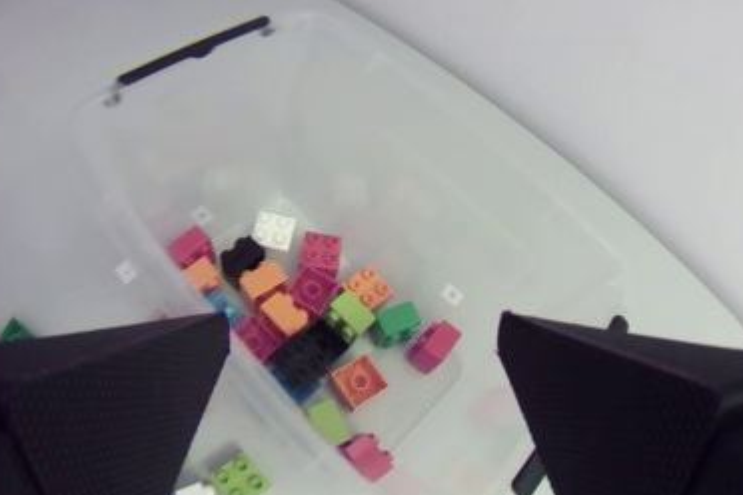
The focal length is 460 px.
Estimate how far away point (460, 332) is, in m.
0.34
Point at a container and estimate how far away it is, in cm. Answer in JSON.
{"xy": [310, 126], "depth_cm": 34.5}
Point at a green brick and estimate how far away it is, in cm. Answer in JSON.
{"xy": [238, 480], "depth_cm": 25.4}
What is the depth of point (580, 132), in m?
0.52
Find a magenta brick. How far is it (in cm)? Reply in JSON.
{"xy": [430, 350], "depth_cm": 32.1}
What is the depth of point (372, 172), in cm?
32.3
